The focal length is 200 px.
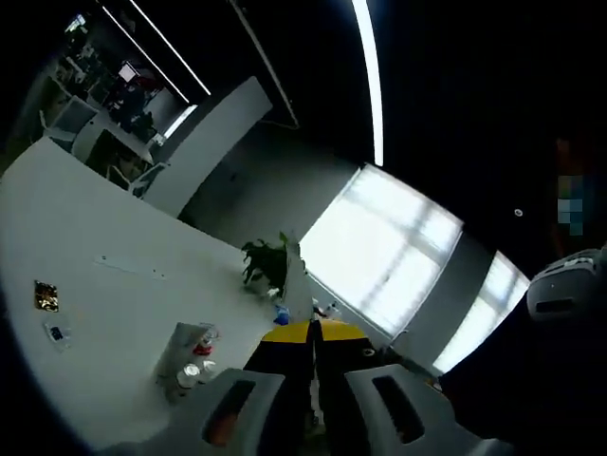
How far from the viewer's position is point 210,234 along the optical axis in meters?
3.202

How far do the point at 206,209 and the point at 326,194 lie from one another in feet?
7.311

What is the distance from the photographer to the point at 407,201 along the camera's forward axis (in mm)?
2563

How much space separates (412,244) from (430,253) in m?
0.279

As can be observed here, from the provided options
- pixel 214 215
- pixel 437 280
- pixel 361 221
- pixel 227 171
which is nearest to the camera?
pixel 437 280

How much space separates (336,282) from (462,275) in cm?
170.7

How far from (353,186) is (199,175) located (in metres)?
2.379

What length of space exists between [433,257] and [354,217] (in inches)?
48.79

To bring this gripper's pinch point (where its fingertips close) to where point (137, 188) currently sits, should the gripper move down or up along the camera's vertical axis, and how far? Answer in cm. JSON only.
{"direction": "up", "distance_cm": 42.4}

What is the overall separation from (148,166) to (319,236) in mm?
2451

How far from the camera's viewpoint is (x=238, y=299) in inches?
32.95

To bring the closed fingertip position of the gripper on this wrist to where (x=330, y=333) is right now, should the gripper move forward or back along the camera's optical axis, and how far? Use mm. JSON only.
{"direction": "back", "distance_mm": 36}

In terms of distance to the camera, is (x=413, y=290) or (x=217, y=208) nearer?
(x=413, y=290)

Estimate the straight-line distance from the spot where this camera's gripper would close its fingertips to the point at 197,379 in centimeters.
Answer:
28.4

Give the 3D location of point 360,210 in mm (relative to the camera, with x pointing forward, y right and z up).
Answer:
(2727, 746, 245)

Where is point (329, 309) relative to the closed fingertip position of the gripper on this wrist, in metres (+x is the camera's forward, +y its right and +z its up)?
(1.440, 0.187, -0.620)

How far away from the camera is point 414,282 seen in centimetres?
219.9

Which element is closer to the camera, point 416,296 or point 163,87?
point 416,296

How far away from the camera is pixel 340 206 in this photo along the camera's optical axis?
283.0 centimetres

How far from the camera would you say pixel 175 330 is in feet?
0.696

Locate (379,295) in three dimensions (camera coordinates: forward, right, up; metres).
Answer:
(2.286, 0.902, -0.842)

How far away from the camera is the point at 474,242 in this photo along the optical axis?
2.016 meters

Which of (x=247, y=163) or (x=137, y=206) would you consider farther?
(x=247, y=163)

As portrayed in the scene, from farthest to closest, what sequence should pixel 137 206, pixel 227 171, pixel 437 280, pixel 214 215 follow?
pixel 227 171, pixel 214 215, pixel 437 280, pixel 137 206

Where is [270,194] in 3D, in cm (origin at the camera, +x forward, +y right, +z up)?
(314.1, -58.2, 53.8)

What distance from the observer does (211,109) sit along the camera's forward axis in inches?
89.45

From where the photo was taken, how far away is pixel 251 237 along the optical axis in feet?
9.740
